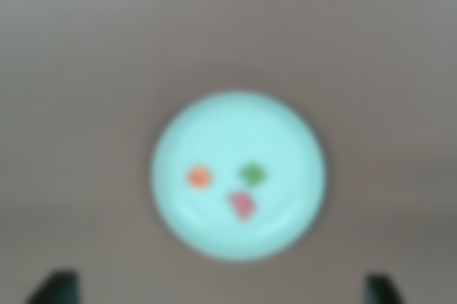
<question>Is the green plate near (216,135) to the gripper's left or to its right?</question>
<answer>left</answer>
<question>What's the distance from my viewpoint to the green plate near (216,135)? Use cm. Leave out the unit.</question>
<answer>57.5</answer>
